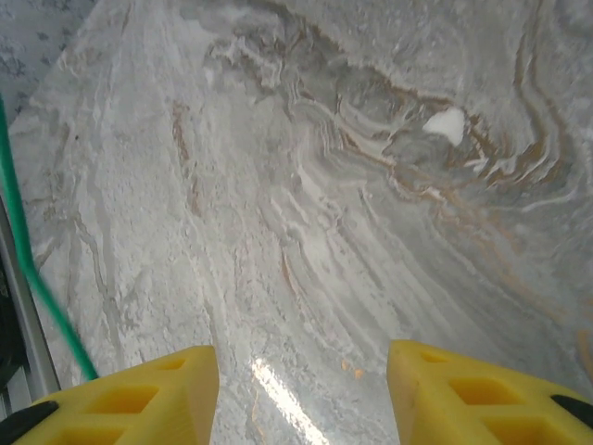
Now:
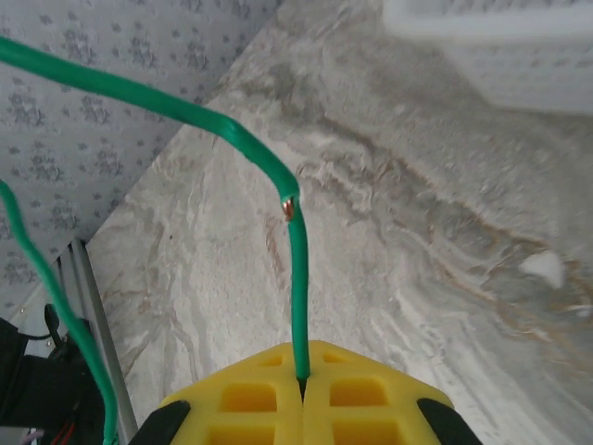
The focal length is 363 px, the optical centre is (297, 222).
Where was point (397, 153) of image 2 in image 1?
[312, 19]
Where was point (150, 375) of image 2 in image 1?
[55, 280]
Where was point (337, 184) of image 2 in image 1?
[247, 61]
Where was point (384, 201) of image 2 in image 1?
[294, 73]
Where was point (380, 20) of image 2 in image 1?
out of view
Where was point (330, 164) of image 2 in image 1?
[241, 39]
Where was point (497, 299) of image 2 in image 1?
[396, 164]
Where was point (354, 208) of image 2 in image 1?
[263, 84]
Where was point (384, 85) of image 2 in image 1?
out of view
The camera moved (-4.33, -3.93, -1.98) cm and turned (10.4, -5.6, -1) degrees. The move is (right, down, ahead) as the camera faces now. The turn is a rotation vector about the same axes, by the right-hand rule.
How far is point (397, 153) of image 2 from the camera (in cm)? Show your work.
Match in image 1: (312, 19)
Lens distortion: small
With the camera's turn undone = (312, 19) rotated by (-10.4, 5.6, 1) degrees = (348, 98)
Disparity in y = 98 - 153 = -55 px
Pixels from centre = 98 - 222 = -124 px
Depth = (focal length * move down - pixels from centre * move ahead) / disparity = (363 * (-3.93) - (-124) * (-1.98)) / (-55) = (-1426.59 - 245.52) / (-55) = -1672.11 / (-55) = 30.4 cm
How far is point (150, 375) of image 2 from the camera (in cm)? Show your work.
Match in image 1: (55, 280)
Lens distortion: small
With the camera's turn undone = (55, 280) rotated by (-10.4, 5.6, 1) degrees = (93, 341)
Disparity in x = 93 - 150 = -57 px
Pixels from centre = 93 - 297 = -204 px
Depth = (focal length * move right - pixels from centre * move ahead) / disparity = (363 * (-4.33) - (-204) * (-1.98)) / (-57) = (-1571.79 - 403.92) / (-57) = -1975.71 / (-57) = 34.7 cm
